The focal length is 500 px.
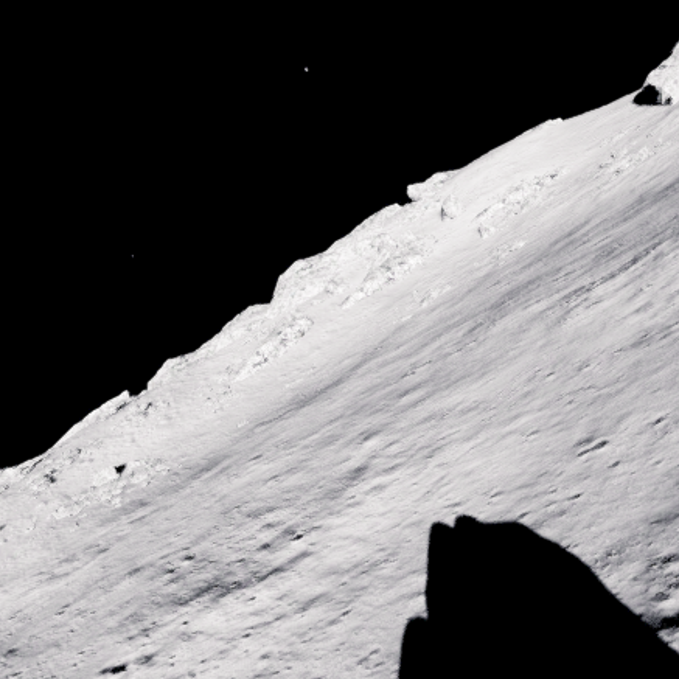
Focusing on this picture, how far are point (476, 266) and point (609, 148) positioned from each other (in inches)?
813

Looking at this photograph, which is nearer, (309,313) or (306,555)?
(306,555)

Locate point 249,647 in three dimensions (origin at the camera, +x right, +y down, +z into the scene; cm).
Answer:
(-271, 922, 1370)

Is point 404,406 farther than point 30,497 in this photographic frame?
No

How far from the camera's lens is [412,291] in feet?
184

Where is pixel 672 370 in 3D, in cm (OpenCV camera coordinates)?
(917, 97, 1459)

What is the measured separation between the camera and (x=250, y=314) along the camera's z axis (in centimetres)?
7971

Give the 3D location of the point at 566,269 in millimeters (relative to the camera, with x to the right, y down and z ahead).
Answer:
(12873, -3785, 30422)

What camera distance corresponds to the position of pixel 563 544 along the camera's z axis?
36.5ft

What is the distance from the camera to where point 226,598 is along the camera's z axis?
55.2 feet

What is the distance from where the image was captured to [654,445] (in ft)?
40.4

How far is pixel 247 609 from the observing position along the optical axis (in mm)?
15569

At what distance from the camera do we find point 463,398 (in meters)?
22.0

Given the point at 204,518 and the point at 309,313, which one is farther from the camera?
the point at 309,313

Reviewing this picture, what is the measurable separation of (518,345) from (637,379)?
8.49 meters

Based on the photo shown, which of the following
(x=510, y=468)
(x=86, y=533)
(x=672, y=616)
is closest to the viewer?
(x=672, y=616)

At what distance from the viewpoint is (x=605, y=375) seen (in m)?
16.7

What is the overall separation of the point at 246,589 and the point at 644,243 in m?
23.6

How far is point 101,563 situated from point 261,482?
1125cm

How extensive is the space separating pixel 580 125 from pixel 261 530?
2754 inches

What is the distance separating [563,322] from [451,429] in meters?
7.28

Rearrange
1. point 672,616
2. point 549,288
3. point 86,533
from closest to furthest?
1. point 672,616
2. point 549,288
3. point 86,533

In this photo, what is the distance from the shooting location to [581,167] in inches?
2297
